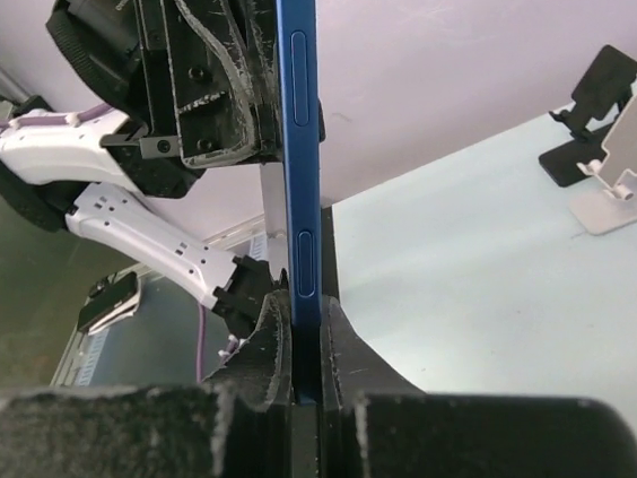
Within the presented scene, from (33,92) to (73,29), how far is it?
592 mm

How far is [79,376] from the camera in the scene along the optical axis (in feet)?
2.719

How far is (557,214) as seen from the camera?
55.3 cm

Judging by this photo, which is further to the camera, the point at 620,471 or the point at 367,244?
the point at 367,244

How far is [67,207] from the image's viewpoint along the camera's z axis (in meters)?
0.488

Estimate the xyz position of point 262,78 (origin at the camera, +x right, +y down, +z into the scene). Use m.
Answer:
(-0.018, -0.052, 0.144)

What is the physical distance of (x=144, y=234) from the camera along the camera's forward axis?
50.8cm

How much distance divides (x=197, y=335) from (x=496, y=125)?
24.29 inches

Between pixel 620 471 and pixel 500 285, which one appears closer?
pixel 620 471

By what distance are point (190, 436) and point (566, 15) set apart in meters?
0.779

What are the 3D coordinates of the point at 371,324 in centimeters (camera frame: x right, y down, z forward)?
(6.9, 11.3, 57.9)

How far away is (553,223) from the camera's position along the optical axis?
546 millimetres

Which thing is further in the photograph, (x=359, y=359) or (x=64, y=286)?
(x=64, y=286)

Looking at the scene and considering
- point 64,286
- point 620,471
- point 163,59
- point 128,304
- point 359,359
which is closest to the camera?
point 620,471

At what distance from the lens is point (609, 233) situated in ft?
1.642

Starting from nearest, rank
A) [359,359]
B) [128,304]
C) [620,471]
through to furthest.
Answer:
[620,471]
[359,359]
[128,304]

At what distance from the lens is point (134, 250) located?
0.511 meters

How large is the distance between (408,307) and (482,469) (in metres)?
0.553

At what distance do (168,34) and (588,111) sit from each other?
20.50 inches

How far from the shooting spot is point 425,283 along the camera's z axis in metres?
0.582

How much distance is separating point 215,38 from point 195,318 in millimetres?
676

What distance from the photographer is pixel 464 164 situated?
0.698 metres

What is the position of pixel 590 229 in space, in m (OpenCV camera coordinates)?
(0.317, -0.010, 0.514)
